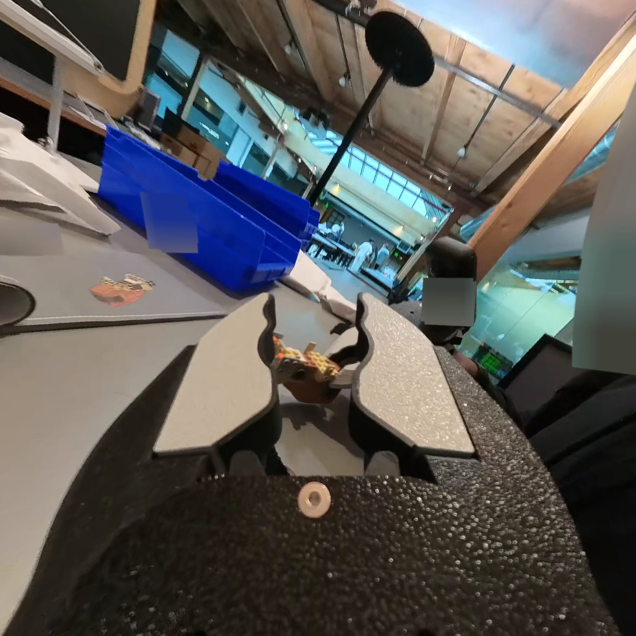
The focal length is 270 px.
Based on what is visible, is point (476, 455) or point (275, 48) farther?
point (275, 48)

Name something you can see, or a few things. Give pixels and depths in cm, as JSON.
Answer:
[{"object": "round disc", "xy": [399, 48], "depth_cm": 131.6}, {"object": "model", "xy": [306, 371], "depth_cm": 22.5}]

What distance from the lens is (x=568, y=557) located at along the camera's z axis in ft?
0.149

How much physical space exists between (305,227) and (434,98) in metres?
4.664

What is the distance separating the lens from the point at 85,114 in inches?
58.07

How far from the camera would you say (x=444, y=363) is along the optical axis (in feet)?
0.279

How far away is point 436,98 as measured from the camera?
3869 millimetres

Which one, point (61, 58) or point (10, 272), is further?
point (61, 58)

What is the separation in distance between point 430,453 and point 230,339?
0.070 meters

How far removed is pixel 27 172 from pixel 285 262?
14.76 inches

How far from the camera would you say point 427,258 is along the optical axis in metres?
0.254

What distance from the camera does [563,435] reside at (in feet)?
0.796

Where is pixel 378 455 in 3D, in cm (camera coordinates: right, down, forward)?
(1.4, 3.1, 6.0)

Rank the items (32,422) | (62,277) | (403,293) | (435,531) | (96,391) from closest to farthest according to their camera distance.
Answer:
(435,531) < (32,422) < (96,391) < (62,277) < (403,293)

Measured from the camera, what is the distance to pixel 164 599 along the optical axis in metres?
0.038

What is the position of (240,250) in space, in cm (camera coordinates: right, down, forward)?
(-11.0, -9.7, 38.3)

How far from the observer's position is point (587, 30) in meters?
1.463

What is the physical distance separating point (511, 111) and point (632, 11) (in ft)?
7.609
